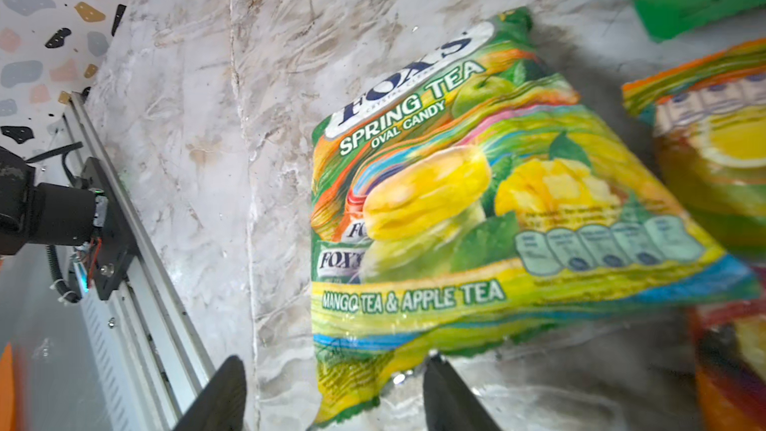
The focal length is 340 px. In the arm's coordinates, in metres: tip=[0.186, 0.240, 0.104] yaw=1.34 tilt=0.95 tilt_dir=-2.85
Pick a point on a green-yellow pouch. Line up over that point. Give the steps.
Green-yellow pouch: at (485, 215)
Spot straight below the gripper: (442, 344)
Gap right in the picture ≈ 0.039 m
Gap up in the picture ≈ 0.042 m
Picture right, in the arm's axes = (cos(yaw), sin(yaw)) = (cos(1.34), sin(1.34)) = (0.229, 0.973)
Picture up, in the arm's axes = (-sin(yaw), cos(yaw)) = (-0.973, 0.229)
Move = gap right · picture right + gap up · picture up = 0.039 · (0.229, 0.973) + 0.042 · (-0.973, 0.229) = (-0.032, 0.048) m
Goal = tip + move = (0.186, 0.240) + (-0.032, 0.048) = (0.154, 0.288) m
Length of the move = √((-0.032)² + 0.048²) = 0.058 m
Lined up before moving (within 0.02 m)? 0.058 ≥ 0.02, so no
